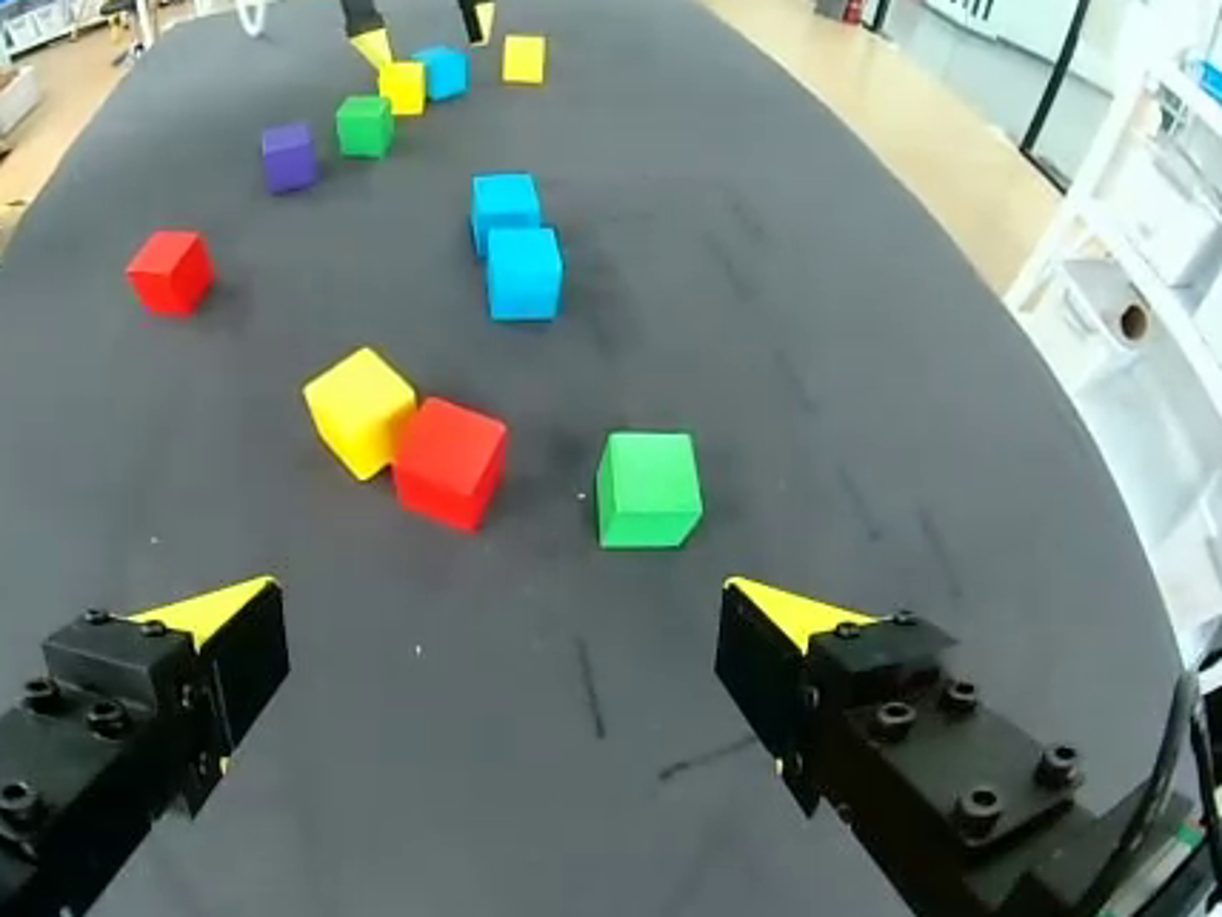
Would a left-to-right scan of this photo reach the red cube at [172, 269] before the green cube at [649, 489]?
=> yes
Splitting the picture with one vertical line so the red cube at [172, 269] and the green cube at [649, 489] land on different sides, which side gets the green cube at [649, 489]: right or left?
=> right
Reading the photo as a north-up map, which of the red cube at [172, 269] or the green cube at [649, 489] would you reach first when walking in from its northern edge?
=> the red cube
